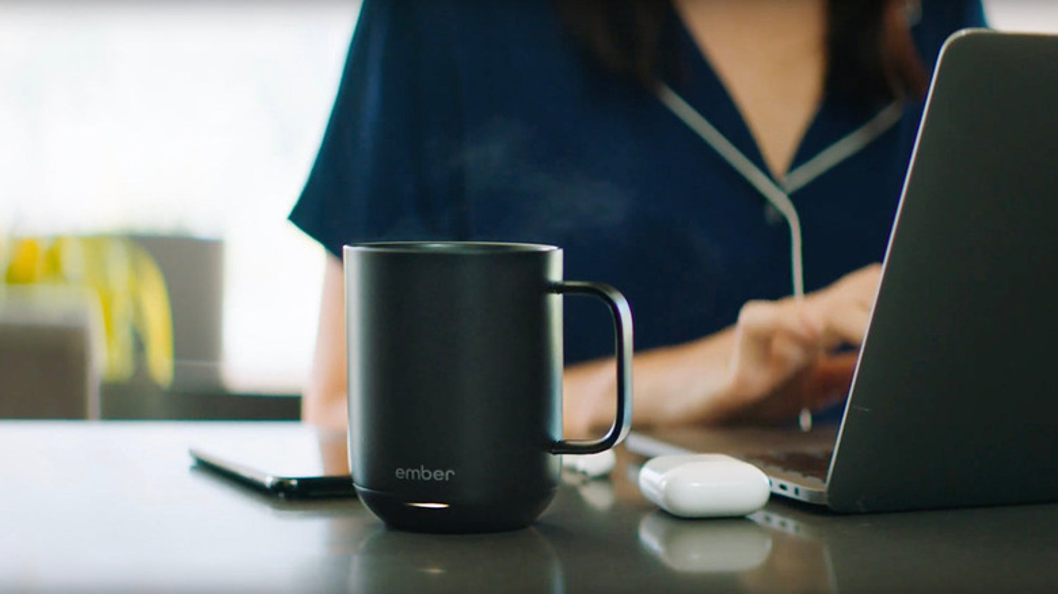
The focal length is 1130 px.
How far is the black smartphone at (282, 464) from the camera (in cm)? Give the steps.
Opposite edges: (188, 451), (354, 495)
Actual size across the view ≈ 10.4 cm
Size in pixels = sqrt((354 - 188)^2 + (495 - 451)^2) = 172 px
Distance = focal length * actual size / size in pixels = 1130 * 10.4 / 172 = 68.3 cm
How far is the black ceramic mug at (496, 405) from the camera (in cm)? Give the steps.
Opposite edges: (347, 387), (633, 387)
Actual size across the view ≈ 13.1 cm
Size in pixels = 633 - 347 = 286 px
Distance = focal length * actual size / size in pixels = 1130 * 13.1 / 286 = 51.8 cm
